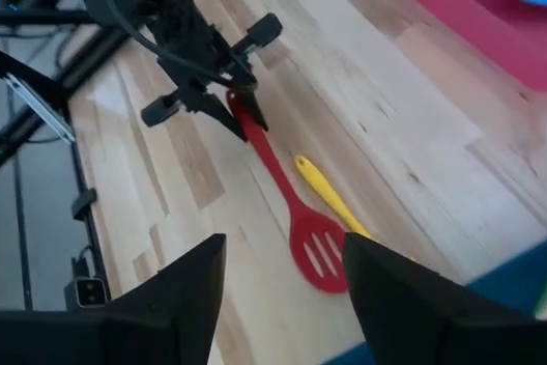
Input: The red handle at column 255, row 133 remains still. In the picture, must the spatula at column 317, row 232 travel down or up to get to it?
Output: Up
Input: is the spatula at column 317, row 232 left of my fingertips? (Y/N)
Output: N
